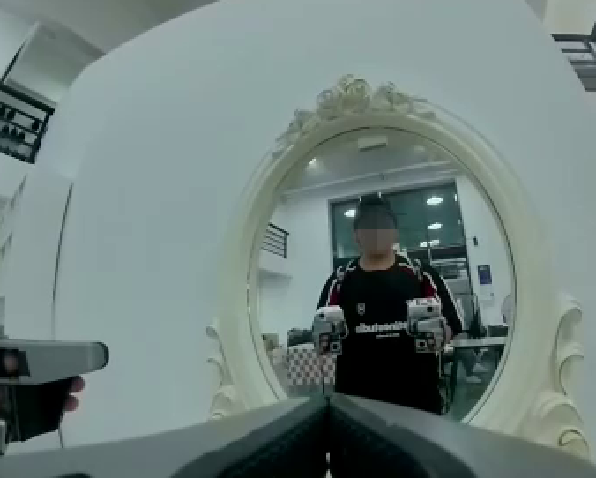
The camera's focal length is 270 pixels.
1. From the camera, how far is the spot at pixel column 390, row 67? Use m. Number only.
0.475
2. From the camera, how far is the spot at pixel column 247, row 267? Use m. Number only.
0.509
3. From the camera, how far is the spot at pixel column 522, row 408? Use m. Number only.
0.228
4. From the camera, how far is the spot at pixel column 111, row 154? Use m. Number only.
1.015
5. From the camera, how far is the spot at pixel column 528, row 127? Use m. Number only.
0.332
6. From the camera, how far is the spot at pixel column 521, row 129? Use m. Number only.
0.336
